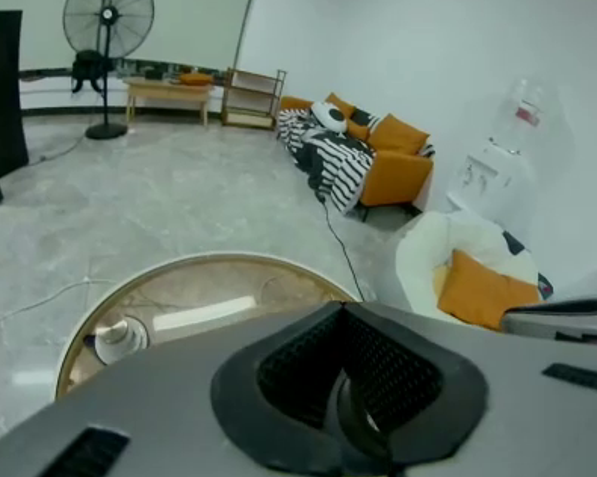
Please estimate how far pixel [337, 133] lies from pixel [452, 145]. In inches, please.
It comes to 40.7in.

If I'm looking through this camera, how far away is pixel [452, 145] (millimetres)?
Maybe 1407mm.

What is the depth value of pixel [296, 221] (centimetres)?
I'd estimate 146.9cm.

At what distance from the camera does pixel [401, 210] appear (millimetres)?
Estimated at 1894mm.

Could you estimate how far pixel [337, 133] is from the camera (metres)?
Looks like 1.938m.

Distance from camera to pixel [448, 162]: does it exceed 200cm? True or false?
false

